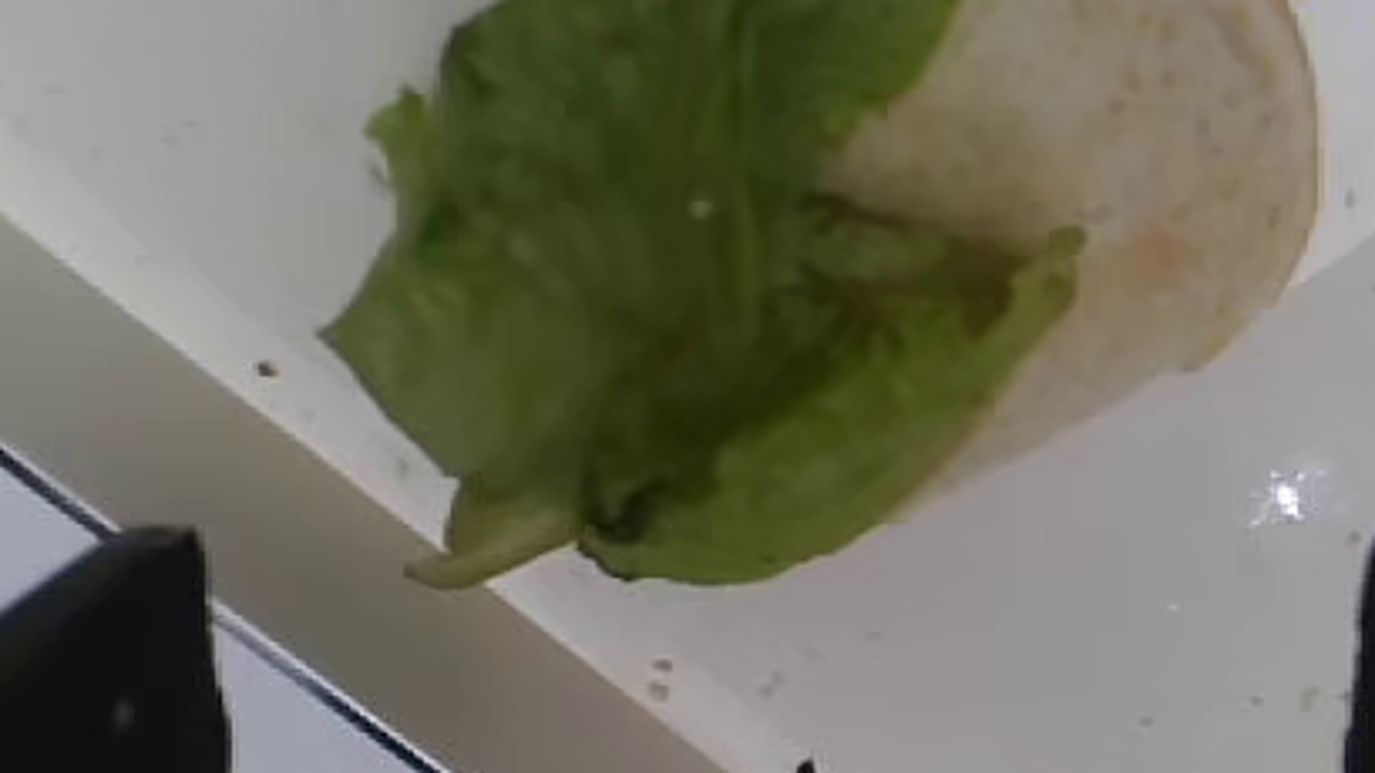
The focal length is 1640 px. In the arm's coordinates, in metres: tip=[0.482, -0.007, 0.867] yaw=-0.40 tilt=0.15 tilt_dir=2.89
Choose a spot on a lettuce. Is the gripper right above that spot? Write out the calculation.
Lettuce: at (684, 260)
Going straight down, the gripper lands at: (868, 299)
Offset right in the image ≈ -0.019 m
Offset up in the image ≈ 0.005 m
Image right, in the arm's axes = (cos(yaw), sin(yaw)) = (cos(-0.40), sin(-0.40)) = (0.921, -0.389)
Image up, in the arm's axes = (-sin(yaw), cos(yaw)) = (0.389, 0.921)
Move = offset right · image right + offset up · image up = -0.019 · (0.921, -0.389) + 0.005 · (0.389, 0.921) = (-0.016, 0.012) m
Goal = tip + move = (0.482, -0.007) + (-0.016, 0.012) = (0.466, 0.005) m
Distance to move = √((-0.016)² + 0.012²) = 0.02000 m
Lined up (within 0.02 m)? 0.02000 ≥ 0.02, so no
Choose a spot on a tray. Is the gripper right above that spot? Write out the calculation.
Tray: at (109, 408)
Going straight down, the gripper lands at: (868, 299)
Offset right in the image ≈ -0.098 m
Offset up in the image ≈ -0.031 m
Image right, in the arm's axes = (cos(yaw), sin(yaw)) = (cos(-0.40), sin(-0.40)) = (0.921, -0.389)
Image up, in the arm's axes = (-sin(yaw), cos(yaw)) = (0.389, 0.921)
Move = offset right · image right + offset up · image up = -0.098 · (0.921, -0.389) + (-0.031) · (0.389, 0.921) = (-0.102, 0.010) m
Goal = tip + move = (0.482, -0.007) + (-0.102, 0.010) = (0.380, 0.003) m
Distance to move = √((-0.102)² + 0.010²) = 0.102 m
Lined up (within 0.02 m)? 0.102 ≥ 0.02, so no
